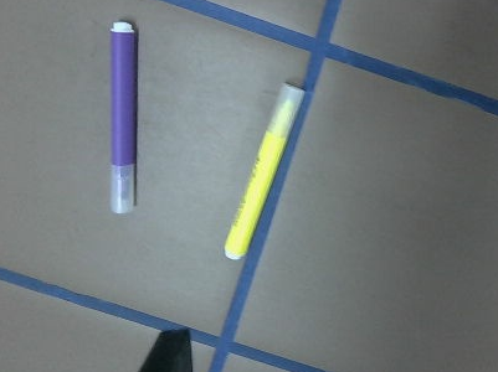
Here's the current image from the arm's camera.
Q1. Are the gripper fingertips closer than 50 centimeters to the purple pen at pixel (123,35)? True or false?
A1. true

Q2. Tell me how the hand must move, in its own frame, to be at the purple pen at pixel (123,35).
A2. 13.3 centimeters to the left, 9.7 centimeters up, 20.5 centimeters forward

